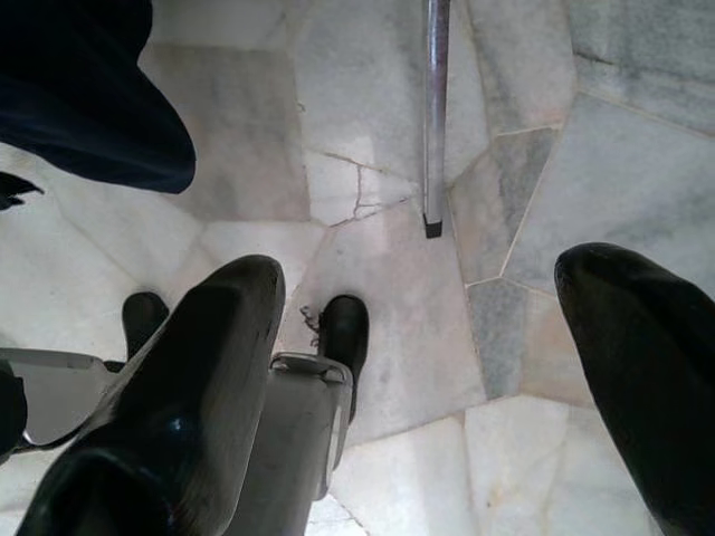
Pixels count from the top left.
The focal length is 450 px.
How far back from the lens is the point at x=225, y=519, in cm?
6.4 cm

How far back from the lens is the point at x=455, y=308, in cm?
65.6 cm

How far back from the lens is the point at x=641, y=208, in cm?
64.9 cm

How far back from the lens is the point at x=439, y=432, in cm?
66.4 cm

